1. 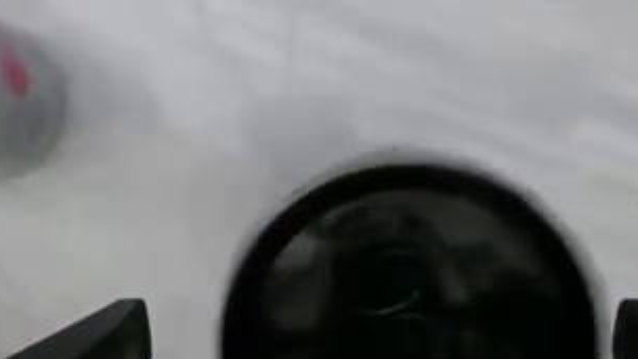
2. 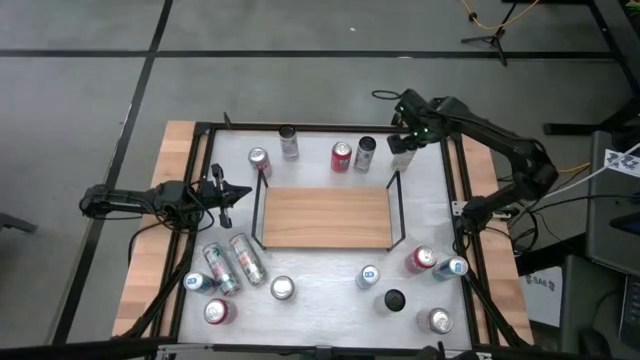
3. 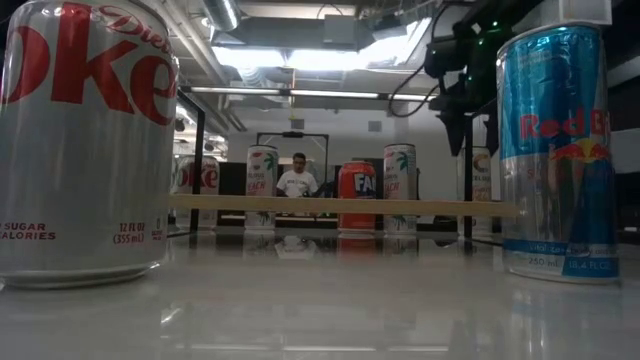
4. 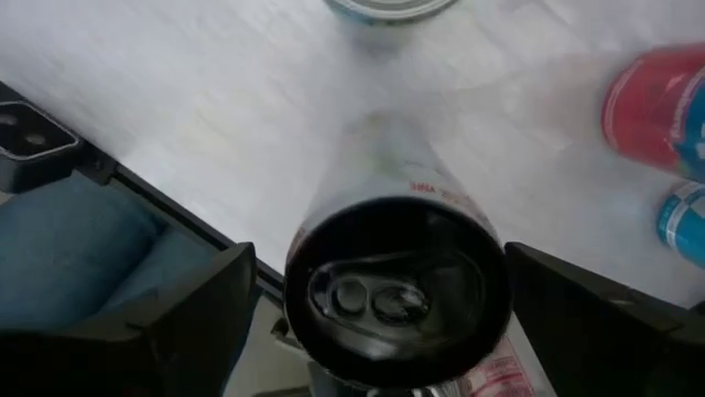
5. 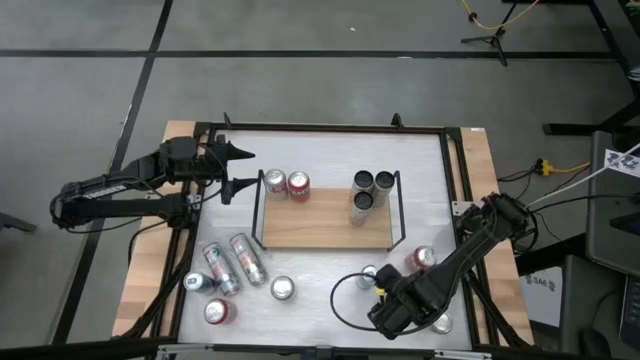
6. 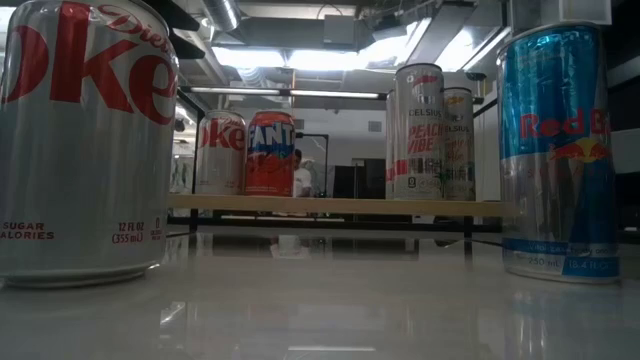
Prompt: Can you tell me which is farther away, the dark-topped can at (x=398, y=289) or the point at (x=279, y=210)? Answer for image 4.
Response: the point at (x=279, y=210)

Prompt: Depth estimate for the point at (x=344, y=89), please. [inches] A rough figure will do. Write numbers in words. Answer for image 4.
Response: nine inches

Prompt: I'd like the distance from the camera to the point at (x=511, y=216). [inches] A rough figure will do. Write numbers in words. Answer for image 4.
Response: ten inches

